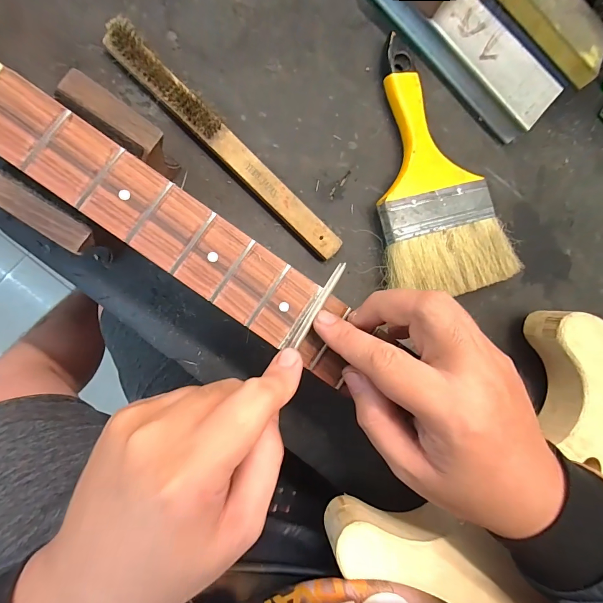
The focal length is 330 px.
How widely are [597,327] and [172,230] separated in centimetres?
32.6

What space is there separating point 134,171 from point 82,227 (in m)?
0.048

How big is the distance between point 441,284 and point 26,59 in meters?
0.362

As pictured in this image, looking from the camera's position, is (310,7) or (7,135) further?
(310,7)

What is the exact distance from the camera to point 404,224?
27.3 centimetres

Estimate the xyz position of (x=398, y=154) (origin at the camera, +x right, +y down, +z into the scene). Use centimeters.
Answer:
(8.5, -12.8, 29.0)

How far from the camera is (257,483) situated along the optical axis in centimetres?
16.7

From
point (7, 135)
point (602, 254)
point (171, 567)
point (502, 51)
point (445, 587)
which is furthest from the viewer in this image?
point (602, 254)

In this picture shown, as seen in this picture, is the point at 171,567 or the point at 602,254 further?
the point at 602,254

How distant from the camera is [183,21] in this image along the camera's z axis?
269 millimetres

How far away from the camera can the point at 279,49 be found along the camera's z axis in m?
0.280

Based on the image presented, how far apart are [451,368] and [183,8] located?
33.8cm

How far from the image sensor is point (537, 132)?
1.027 ft

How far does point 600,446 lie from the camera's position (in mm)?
271

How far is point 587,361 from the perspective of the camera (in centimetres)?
26.3

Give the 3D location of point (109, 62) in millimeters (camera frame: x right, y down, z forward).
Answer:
(-149, -185, 258)

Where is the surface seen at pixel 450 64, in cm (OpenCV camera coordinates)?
(13.0, -20.8, 29.1)

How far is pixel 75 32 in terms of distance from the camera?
10.01 inches

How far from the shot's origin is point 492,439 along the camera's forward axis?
167 mm

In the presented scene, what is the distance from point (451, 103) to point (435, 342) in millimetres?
247

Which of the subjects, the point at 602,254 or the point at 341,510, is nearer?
the point at 341,510

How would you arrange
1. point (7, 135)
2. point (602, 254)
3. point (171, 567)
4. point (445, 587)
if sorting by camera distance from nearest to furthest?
1. point (171, 567)
2. point (7, 135)
3. point (445, 587)
4. point (602, 254)

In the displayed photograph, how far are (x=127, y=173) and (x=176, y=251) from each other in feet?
0.175
